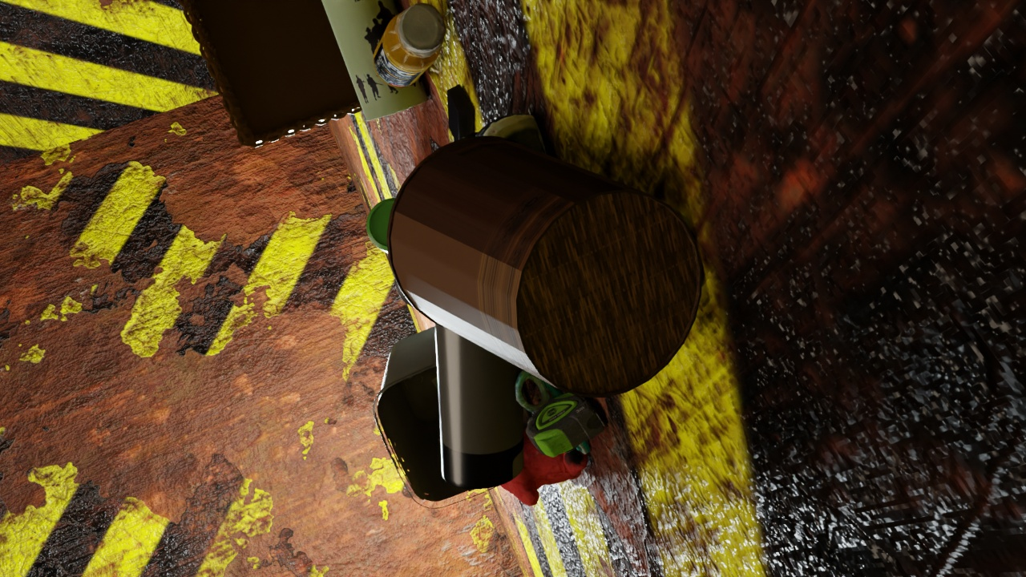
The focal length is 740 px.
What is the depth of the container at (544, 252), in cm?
41.6
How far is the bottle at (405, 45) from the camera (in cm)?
69.3
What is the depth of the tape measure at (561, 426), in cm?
66.9
